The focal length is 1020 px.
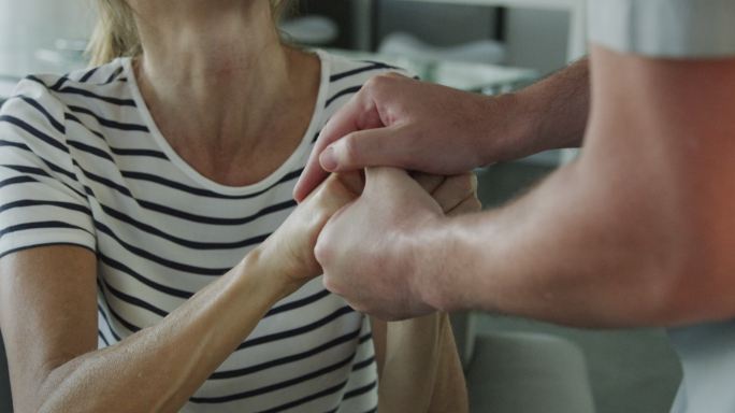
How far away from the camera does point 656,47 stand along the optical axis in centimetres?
59

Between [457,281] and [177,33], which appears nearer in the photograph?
[457,281]

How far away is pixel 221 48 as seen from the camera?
4.16 feet

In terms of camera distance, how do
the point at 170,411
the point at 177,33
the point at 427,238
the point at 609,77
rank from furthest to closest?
1. the point at 177,33
2. the point at 170,411
3. the point at 427,238
4. the point at 609,77

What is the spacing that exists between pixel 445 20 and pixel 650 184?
483 centimetres

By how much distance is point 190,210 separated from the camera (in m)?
1.28

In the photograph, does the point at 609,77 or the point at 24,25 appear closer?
the point at 609,77

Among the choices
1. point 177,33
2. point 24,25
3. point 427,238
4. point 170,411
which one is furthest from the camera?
point 24,25

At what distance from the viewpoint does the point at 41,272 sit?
112 centimetres

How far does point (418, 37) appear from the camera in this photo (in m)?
5.41

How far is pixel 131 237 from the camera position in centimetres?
125

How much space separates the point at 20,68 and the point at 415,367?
160 centimetres

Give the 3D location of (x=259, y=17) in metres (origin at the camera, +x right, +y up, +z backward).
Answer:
(-0.14, 0.24, -1.29)

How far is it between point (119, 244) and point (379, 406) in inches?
14.9

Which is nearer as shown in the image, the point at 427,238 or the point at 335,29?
the point at 427,238

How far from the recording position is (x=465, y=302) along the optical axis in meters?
0.72

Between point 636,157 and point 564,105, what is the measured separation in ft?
1.59

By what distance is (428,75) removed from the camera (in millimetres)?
2916

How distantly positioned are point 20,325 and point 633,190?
2.42ft

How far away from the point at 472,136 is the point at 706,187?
48 cm

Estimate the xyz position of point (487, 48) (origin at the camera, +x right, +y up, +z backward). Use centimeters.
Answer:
(55, 72, -471)

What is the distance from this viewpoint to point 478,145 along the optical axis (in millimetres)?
1066

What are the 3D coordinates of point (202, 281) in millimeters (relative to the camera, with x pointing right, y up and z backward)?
(-204, -92, -1266)
